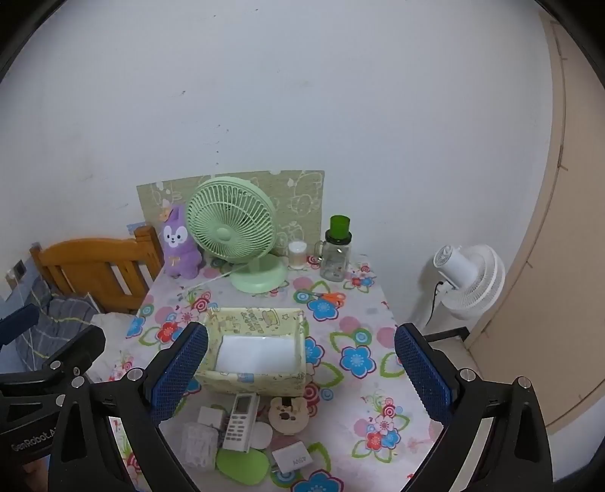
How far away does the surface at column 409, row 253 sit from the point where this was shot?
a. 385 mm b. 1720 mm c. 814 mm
c. 814 mm
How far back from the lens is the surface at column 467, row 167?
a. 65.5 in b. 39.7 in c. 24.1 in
c. 24.1 in
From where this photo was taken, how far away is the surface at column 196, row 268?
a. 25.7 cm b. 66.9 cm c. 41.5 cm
b. 66.9 cm
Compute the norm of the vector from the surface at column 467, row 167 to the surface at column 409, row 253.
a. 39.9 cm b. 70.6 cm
a. 39.9 cm
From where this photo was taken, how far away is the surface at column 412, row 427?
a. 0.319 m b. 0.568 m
a. 0.319 m
